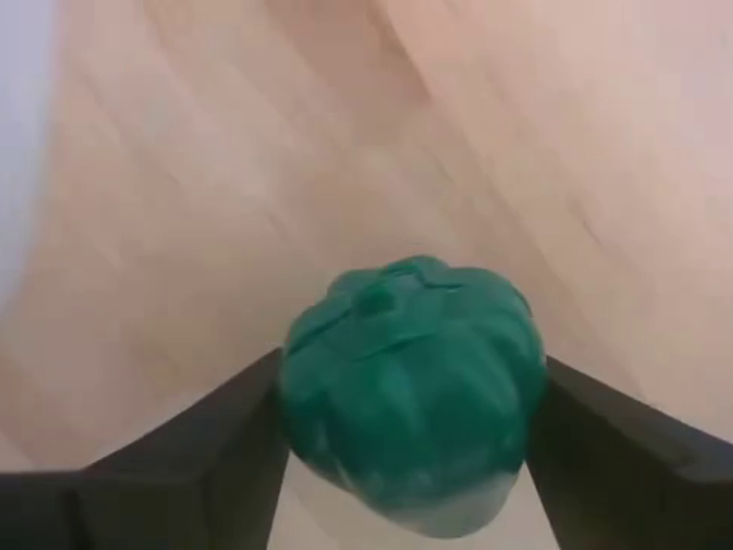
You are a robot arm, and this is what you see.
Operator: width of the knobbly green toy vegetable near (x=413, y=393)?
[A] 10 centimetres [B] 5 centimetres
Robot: [B]
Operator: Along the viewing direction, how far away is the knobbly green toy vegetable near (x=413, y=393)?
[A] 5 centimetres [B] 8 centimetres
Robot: [B]
